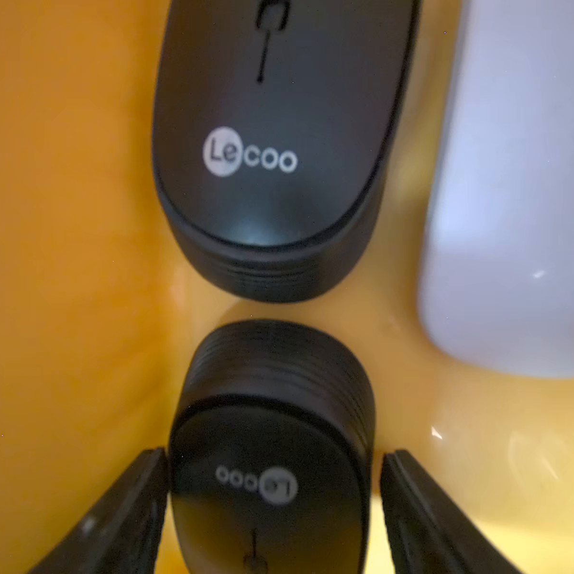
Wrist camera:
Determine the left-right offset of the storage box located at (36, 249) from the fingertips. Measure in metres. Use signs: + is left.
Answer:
0.053
